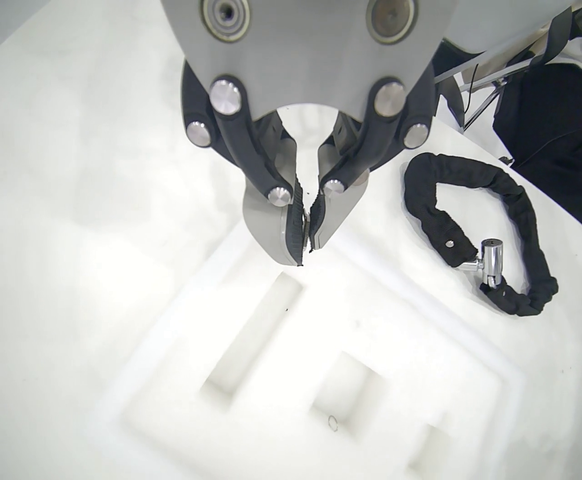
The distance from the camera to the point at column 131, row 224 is 17.7 cm.
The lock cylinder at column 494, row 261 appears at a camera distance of 22.0 cm.
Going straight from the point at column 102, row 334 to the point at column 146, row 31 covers 30.8 cm.
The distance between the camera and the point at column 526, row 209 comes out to 27.5 cm.
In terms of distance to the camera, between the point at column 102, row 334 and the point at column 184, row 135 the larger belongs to the point at column 184, row 135.
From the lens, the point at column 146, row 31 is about 21.3 cm away.
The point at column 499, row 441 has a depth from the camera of 17.8 cm.
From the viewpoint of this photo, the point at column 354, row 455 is 15.7 cm away.
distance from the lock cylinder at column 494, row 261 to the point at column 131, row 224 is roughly 34.6 cm
